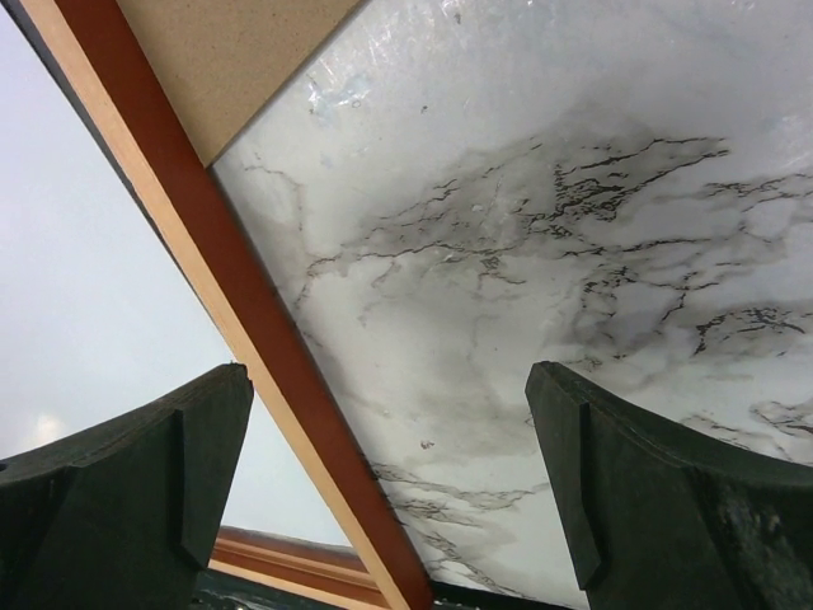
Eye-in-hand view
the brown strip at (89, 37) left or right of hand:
Left
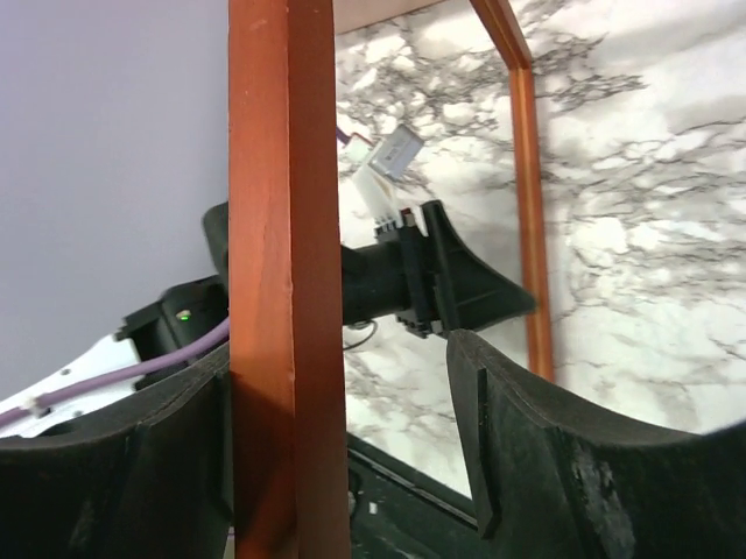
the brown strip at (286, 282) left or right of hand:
Left
